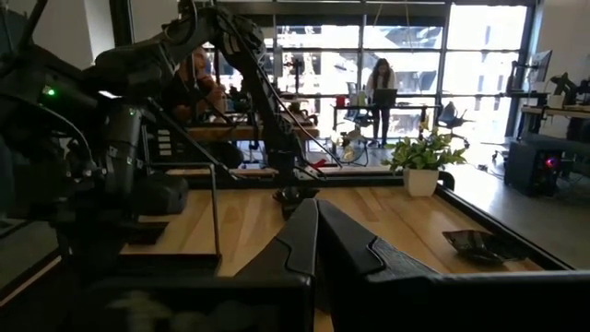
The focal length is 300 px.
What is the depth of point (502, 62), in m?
4.273
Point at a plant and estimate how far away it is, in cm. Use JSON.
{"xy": [427, 153], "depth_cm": 66.7}
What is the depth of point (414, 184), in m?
0.702
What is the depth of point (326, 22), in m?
4.276
